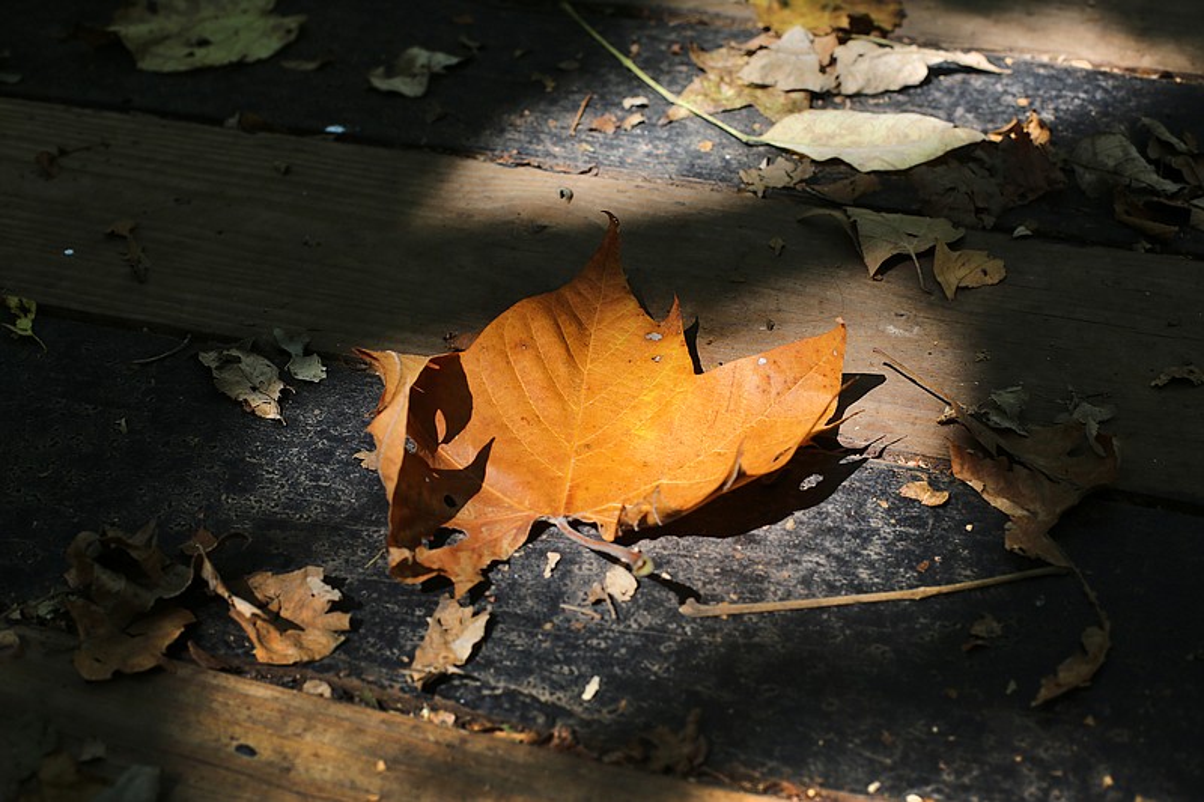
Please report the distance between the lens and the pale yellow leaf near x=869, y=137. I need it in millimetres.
Around 709 mm.
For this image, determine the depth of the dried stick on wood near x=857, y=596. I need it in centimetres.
Roughly 53.7 cm.
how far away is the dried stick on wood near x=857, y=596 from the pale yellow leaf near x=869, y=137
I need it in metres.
approx 0.235 m
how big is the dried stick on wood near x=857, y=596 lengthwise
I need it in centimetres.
Best guess, 11.1 cm.
